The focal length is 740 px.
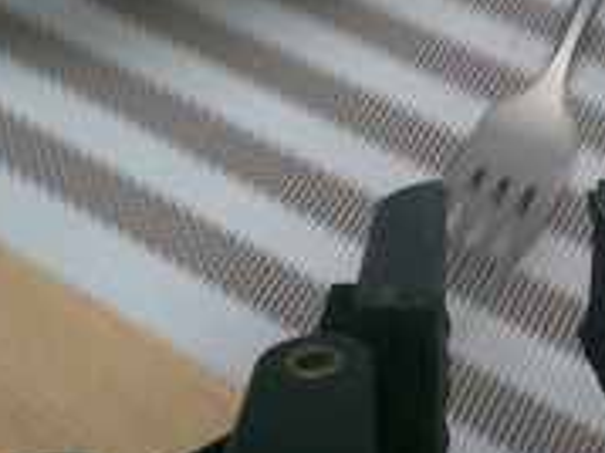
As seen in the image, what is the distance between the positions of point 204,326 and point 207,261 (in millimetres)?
14

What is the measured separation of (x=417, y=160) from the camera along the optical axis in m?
0.166

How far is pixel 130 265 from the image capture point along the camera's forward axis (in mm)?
168

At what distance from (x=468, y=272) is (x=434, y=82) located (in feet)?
0.159

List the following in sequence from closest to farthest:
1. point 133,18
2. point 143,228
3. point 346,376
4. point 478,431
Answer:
point 346,376 → point 478,431 → point 143,228 → point 133,18

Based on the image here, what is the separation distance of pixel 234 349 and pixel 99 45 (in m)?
0.086

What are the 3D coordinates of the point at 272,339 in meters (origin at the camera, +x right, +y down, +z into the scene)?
(-0.005, 0.023, 0.156)

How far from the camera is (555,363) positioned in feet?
0.471

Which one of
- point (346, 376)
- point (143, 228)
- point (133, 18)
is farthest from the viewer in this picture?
point (133, 18)

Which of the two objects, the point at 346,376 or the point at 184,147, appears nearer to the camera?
the point at 346,376

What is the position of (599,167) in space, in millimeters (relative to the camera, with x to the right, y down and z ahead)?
(67, -13, 158)

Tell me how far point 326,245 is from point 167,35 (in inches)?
2.74

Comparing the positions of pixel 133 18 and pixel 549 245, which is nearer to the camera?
pixel 549 245

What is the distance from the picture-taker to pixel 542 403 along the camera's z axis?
141mm

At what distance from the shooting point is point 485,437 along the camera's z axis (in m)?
0.141

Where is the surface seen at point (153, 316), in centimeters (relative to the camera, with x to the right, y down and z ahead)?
(-3.0, 1.8, 16.3)

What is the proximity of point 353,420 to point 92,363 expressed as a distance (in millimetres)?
109

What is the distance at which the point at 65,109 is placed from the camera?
18.6 centimetres

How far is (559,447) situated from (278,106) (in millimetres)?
98

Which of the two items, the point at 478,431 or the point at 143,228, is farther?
the point at 143,228

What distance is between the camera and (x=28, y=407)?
160 mm

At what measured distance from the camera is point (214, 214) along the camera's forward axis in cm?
16.9

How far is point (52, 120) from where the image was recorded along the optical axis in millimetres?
186
